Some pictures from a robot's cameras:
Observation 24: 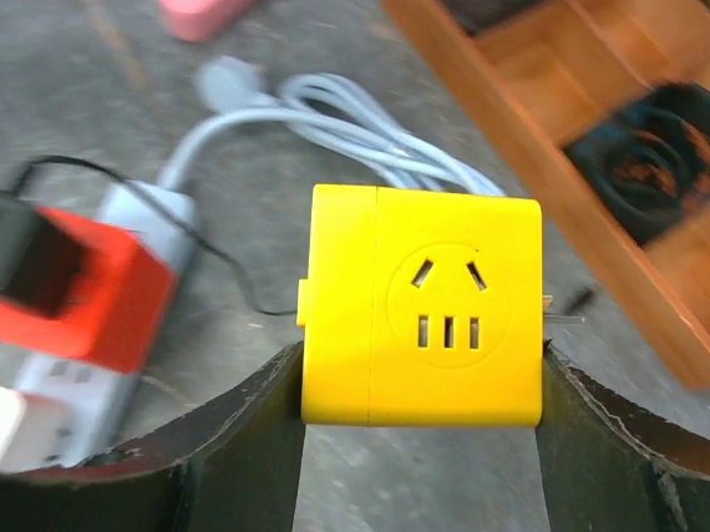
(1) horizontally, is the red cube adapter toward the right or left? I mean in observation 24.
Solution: left
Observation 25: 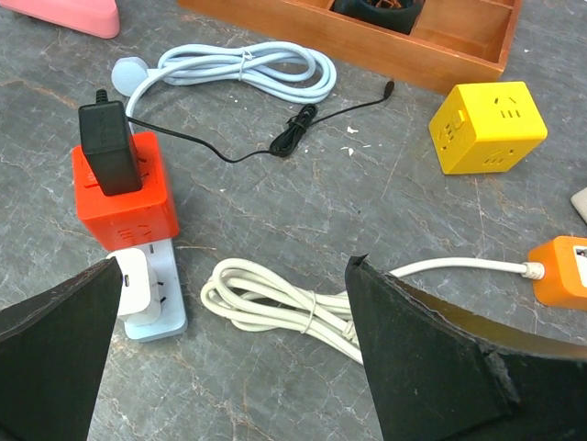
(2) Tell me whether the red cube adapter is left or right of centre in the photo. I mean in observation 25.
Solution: left
